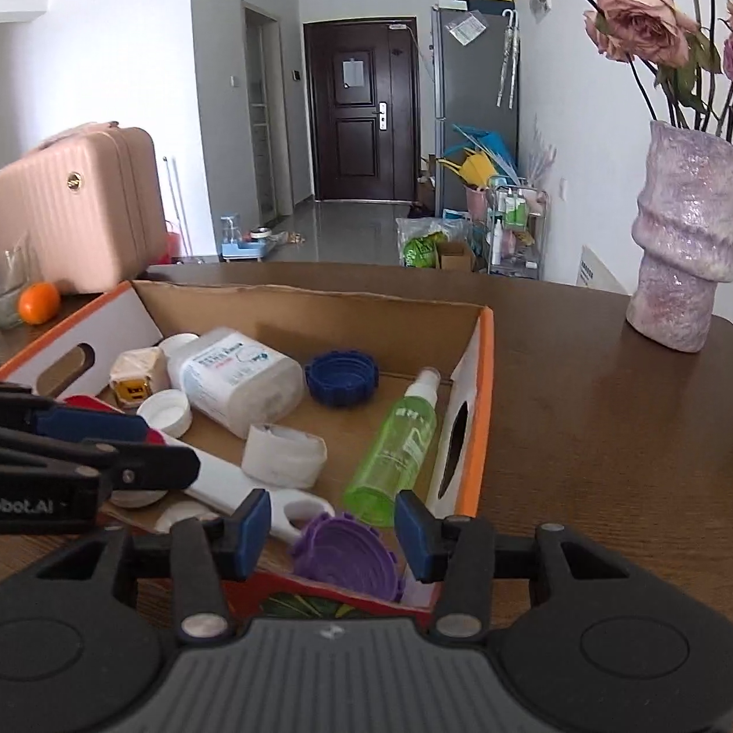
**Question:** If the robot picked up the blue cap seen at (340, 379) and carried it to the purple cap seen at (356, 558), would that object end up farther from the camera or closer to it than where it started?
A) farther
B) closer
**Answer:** B) closer

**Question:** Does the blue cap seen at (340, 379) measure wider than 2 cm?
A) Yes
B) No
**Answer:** A) Yes

